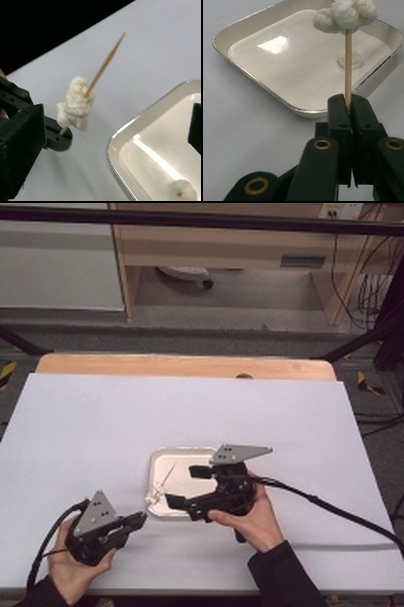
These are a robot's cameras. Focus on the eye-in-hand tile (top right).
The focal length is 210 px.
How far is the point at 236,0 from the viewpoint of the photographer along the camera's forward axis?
0.30 meters

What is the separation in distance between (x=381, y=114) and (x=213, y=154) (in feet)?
0.43

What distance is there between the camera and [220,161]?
0.15 meters

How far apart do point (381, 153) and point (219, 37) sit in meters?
0.20

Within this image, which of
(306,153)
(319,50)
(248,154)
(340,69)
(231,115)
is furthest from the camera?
(319,50)

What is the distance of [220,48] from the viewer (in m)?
0.21

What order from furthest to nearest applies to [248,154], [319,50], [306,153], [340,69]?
[319,50], [340,69], [248,154], [306,153]

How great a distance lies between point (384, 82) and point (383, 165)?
0.465 feet

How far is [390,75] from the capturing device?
0.19 meters

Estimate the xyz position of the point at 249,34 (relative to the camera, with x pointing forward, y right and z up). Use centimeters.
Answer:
(23.7, -6.0, 7.3)

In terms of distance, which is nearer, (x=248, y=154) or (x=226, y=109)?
(x=248, y=154)

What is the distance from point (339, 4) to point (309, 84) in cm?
9.7

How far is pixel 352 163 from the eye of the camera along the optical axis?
0.08 meters

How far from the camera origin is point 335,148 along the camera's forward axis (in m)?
0.07

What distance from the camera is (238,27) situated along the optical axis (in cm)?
22.7

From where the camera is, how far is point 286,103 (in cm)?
15.6

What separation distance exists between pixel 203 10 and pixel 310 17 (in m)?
0.14

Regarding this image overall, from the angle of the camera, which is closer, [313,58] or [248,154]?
[248,154]

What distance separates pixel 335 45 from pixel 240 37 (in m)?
0.10

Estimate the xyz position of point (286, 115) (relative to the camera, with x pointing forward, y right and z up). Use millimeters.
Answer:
(170, -13, -12)

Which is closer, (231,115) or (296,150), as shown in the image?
(296,150)

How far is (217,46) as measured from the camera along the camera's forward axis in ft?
0.68

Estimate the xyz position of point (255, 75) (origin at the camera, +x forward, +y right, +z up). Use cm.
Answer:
(19.8, -4.4, 2.3)
